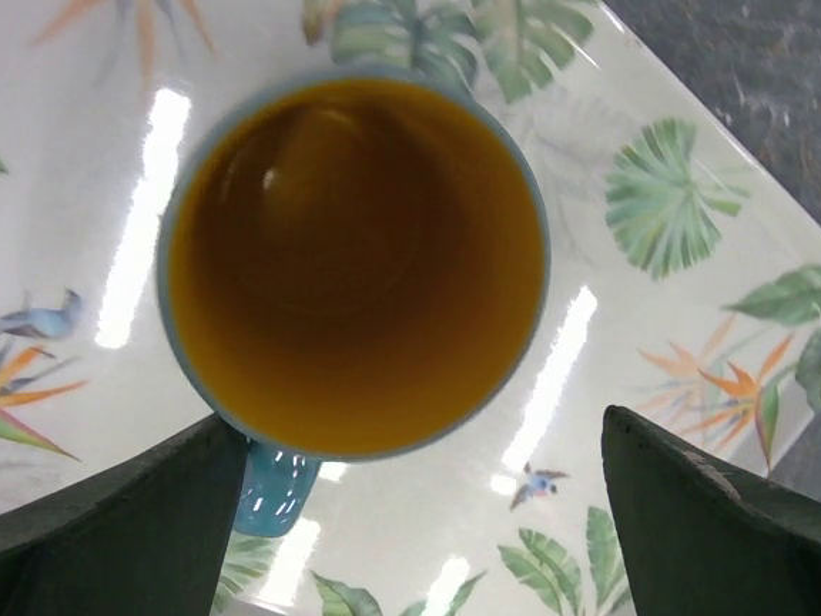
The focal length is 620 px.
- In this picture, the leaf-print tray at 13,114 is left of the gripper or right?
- Left
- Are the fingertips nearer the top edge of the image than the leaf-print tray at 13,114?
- No
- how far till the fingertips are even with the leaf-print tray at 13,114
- 10.7 centimeters
